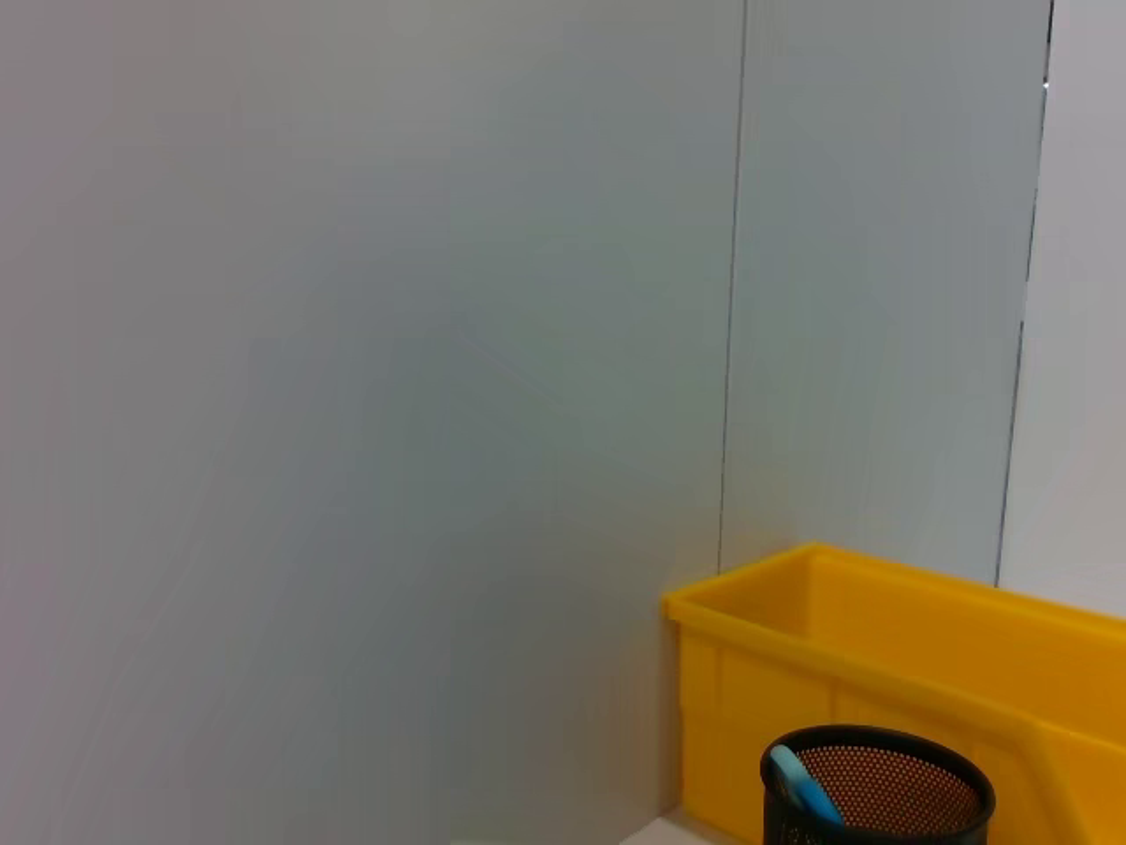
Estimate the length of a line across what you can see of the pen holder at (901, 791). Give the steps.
Actual size ≈ 8.1 cm
Opposite edges: (764, 785), (991, 785)
Size in pixels = 991 - 764 = 227 px
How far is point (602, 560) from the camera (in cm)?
49.6
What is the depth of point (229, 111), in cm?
33.0
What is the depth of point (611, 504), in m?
0.496
